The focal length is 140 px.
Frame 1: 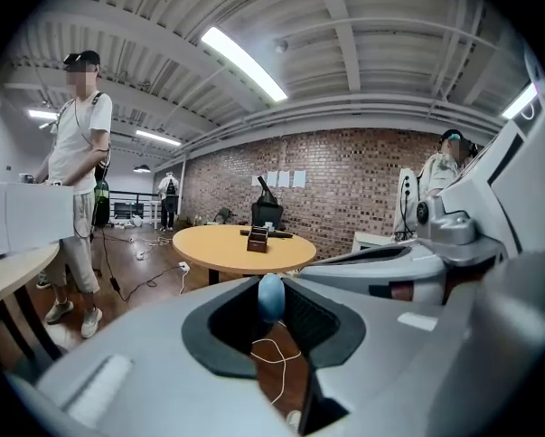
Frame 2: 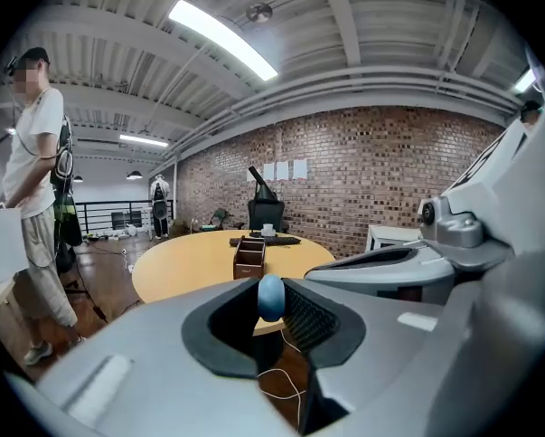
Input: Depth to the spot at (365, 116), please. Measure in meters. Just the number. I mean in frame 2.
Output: 1.38
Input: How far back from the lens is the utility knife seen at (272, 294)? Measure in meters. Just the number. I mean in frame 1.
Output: 0.09
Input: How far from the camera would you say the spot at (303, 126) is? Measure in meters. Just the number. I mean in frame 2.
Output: 1.85
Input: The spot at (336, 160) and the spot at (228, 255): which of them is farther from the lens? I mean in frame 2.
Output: spot at (336, 160)
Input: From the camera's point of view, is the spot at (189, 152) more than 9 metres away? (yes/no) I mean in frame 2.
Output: No
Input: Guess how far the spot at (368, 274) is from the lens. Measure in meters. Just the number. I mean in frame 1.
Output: 0.07
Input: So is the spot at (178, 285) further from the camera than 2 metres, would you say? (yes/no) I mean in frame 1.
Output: No
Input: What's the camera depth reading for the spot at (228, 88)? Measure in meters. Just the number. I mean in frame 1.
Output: 1.52
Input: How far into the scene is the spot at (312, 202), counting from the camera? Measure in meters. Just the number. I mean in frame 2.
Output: 1.93
